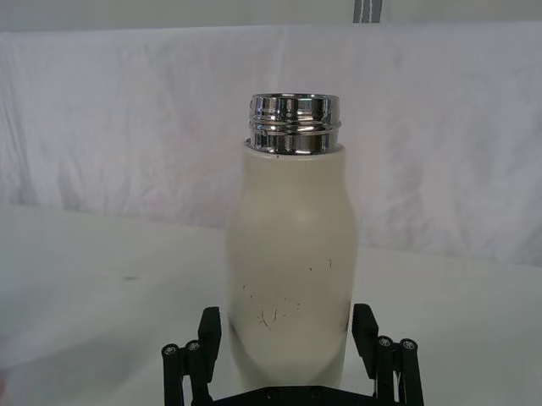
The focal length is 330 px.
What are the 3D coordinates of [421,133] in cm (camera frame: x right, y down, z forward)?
(21.3, -10.9, 48.1)

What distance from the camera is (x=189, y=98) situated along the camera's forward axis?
54.2 cm

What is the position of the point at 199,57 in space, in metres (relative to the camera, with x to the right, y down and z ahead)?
(-0.116, -0.236, 0.516)

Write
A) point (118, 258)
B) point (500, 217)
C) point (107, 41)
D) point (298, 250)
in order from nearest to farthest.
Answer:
1. point (298, 250)
2. point (118, 258)
3. point (500, 217)
4. point (107, 41)

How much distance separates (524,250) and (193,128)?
0.554 meters

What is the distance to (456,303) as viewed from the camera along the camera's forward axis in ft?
1.211

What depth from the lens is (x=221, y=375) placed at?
0.912ft

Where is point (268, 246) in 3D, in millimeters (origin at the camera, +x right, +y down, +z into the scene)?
(-2, 16, 143)

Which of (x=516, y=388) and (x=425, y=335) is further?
(x=425, y=335)

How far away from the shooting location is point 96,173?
2.105 feet

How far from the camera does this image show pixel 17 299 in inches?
14.50

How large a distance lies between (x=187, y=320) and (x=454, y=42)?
18.78 inches

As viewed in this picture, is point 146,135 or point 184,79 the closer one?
point 184,79

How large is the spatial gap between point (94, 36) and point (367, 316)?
2.048 feet

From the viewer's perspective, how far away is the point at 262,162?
0.144 meters

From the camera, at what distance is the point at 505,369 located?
0.286 m

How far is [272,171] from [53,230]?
530mm

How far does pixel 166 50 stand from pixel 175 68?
0.030m

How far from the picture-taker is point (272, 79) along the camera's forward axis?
500 mm

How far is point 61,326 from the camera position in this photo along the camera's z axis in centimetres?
33.0

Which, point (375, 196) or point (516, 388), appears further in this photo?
point (375, 196)

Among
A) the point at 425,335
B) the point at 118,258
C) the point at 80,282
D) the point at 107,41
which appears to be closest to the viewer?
the point at 425,335

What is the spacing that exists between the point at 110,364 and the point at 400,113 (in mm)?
465
